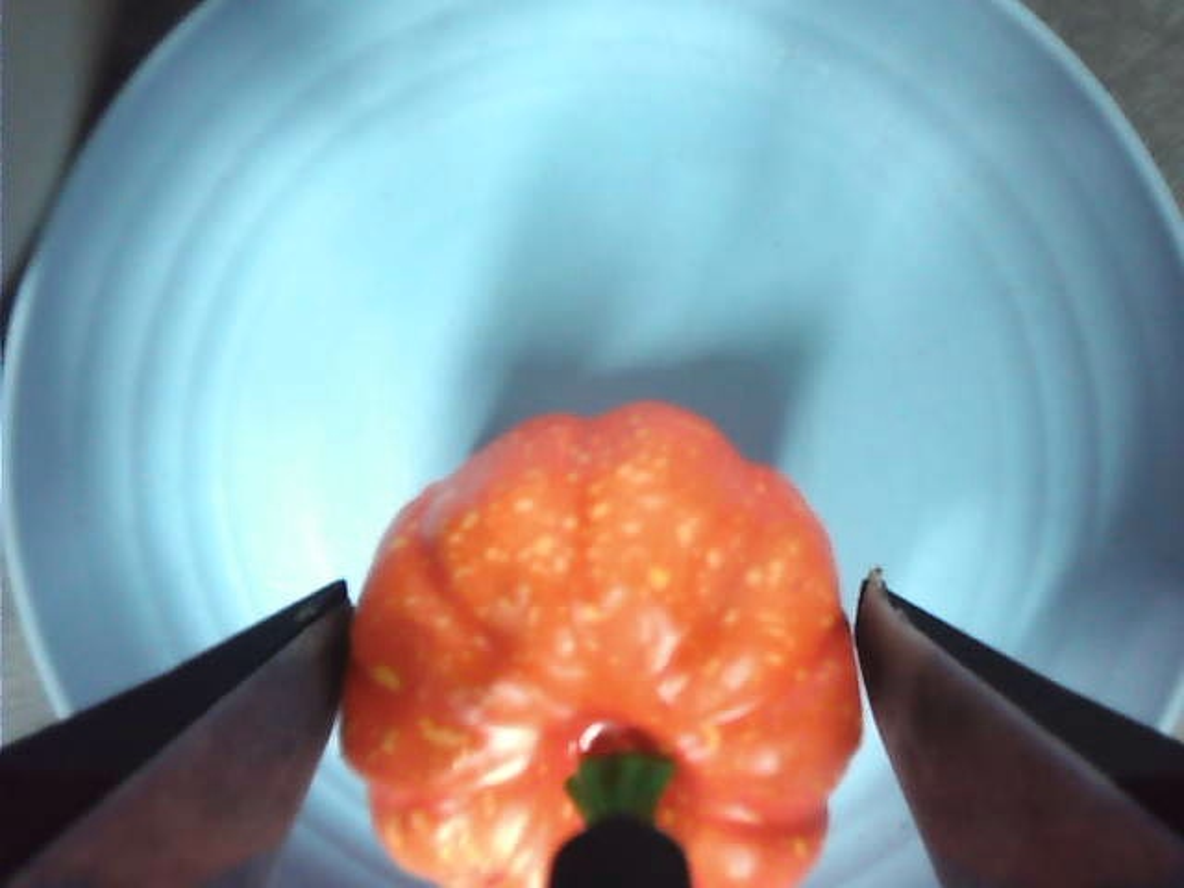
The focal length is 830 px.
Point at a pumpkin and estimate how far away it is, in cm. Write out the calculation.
Location: (602, 628)
Opposite edges: (354, 644), (850, 644)
Apparent size = 850 - 354 = 496 px
True size ~ 7.0 cm
Distance = focal length * true size / apparent size = 830 * 7.0 / 496 = 11.7 cm
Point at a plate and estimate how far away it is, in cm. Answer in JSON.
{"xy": [278, 278], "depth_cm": 15.3}
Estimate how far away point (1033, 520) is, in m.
0.158
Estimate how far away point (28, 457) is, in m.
0.142
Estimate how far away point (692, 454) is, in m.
0.122
